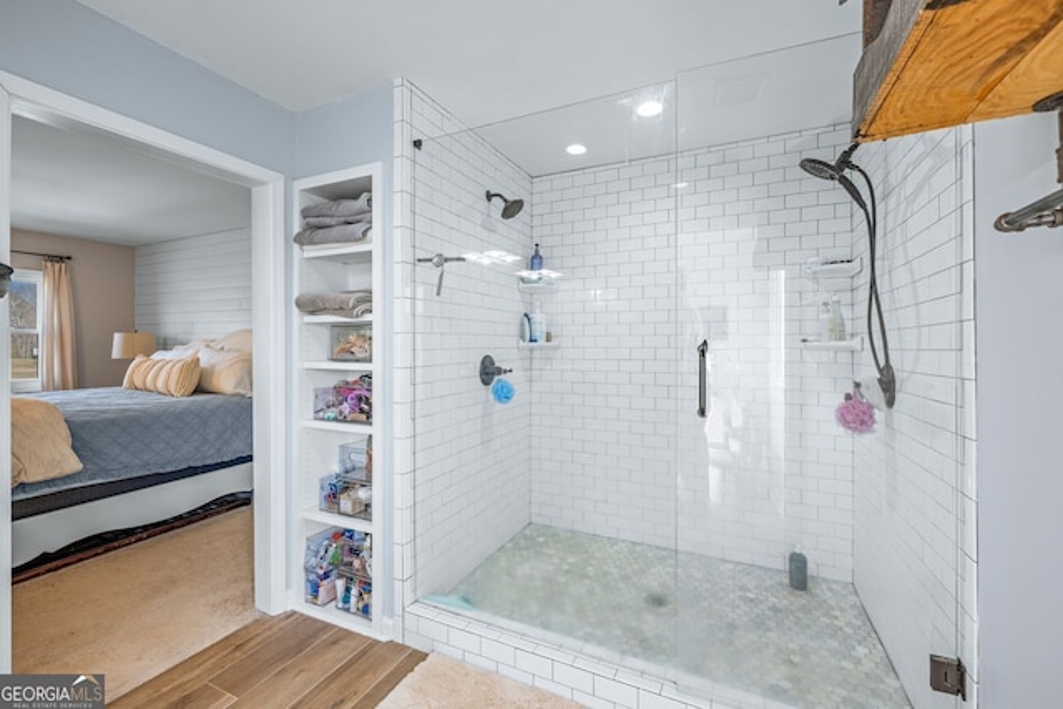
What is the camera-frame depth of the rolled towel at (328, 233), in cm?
217.2
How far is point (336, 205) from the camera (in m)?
2.184
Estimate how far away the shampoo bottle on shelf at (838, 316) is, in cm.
185.7
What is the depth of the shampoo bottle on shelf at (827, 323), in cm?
188.0
